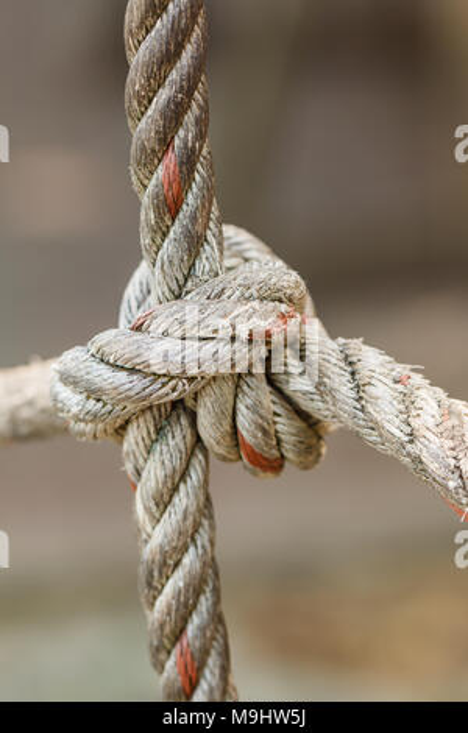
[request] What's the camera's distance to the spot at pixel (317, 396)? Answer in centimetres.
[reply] That's 25.1 cm.
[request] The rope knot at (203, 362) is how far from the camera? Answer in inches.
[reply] Looks like 9.3 in.
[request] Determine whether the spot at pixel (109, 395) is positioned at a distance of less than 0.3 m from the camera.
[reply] yes
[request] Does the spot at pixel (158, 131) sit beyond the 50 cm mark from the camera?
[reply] no
